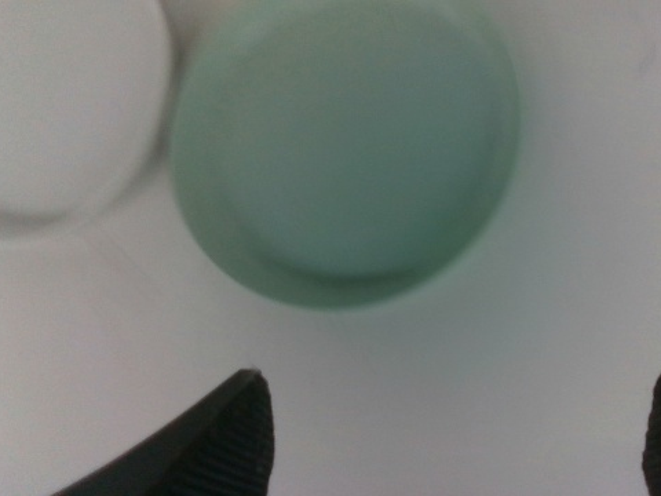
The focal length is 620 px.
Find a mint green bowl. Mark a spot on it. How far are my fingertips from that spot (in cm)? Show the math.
Where the fingertips would meet: pixel (456, 419), depth ≈ 11.9 cm
Mint green bowl: pixel (346, 137), depth ≈ 32.8 cm
Ahead = object depth - fingertip depth = 32.8 - 11.9 = 20.9 cm
Right of the fingertips ≈ -4.5 cm
Down from the fingertips ≈ -9.2 cm
Distance = sqrt(ahead^2 + right^2 + down^2) = sqrt(20.9^2 + (-4.5)^2 + (-9.2)^2) = 23.3 cm
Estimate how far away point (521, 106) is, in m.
0.307
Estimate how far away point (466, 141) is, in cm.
31.0
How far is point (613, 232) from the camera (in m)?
0.288
